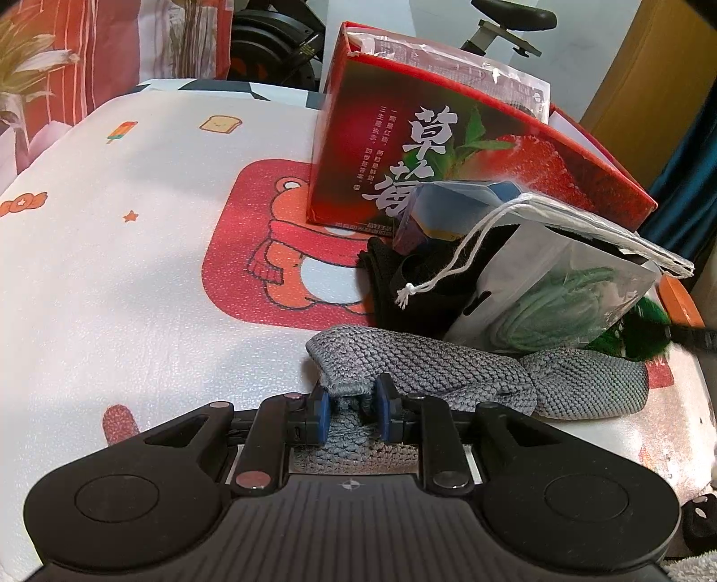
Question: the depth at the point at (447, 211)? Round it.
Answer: 15 centimetres

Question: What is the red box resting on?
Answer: The cartoon-print table cover

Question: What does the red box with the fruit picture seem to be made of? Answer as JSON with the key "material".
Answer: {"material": "cardboard"}

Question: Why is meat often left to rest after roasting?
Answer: Resting helps the meat keep more of its juices when it is cut.

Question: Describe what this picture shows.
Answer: A black gripper is at a grey textured fabric item on a table with a cartoon-print cover, with a red box and a drawstring bag behind it.

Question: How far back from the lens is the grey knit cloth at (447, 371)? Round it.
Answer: 15 centimetres

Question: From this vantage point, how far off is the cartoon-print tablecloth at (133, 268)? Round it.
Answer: 18 centimetres

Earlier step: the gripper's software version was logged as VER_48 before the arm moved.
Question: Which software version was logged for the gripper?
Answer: The logged software version was VER_48.

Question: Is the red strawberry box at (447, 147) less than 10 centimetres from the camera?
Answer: no

